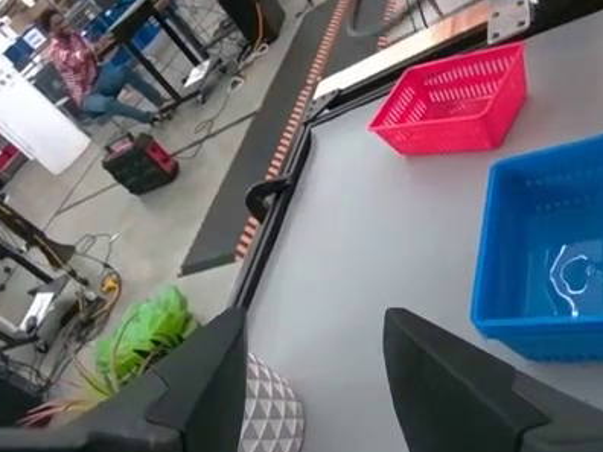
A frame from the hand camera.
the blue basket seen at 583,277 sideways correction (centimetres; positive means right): +22
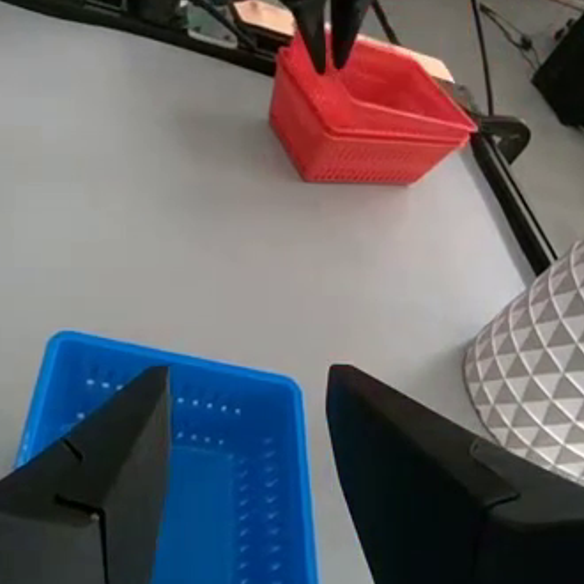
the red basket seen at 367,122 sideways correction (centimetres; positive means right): +11
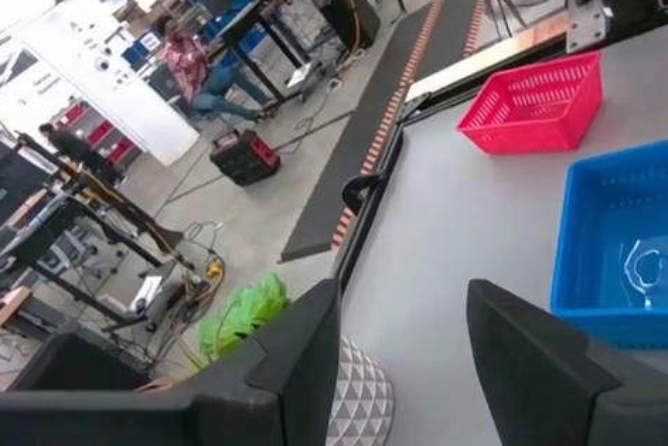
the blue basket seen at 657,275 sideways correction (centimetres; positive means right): +22
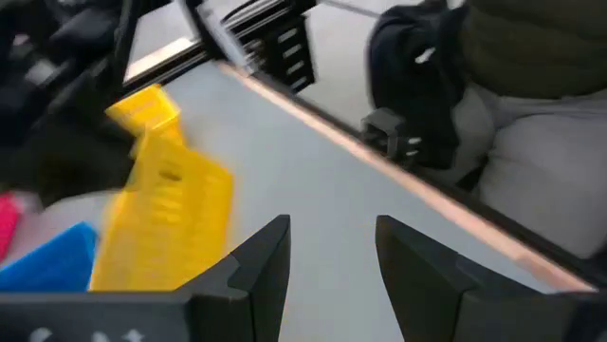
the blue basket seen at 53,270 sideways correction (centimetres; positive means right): -28
